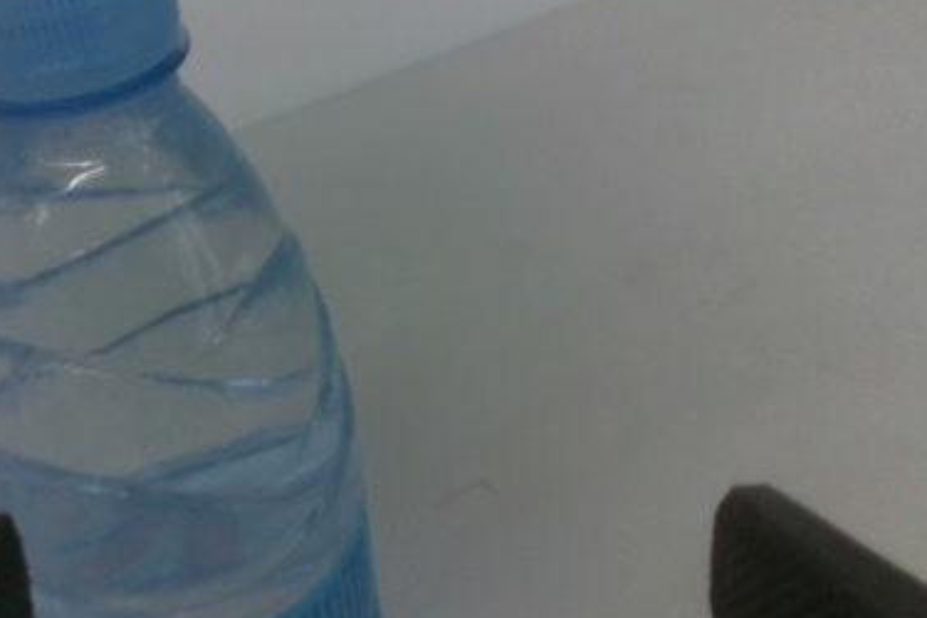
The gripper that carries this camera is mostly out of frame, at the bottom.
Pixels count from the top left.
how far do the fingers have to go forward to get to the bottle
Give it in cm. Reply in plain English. Something like 6.3 cm.
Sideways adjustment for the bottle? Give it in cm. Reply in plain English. It comes to 2.9 cm to the left.
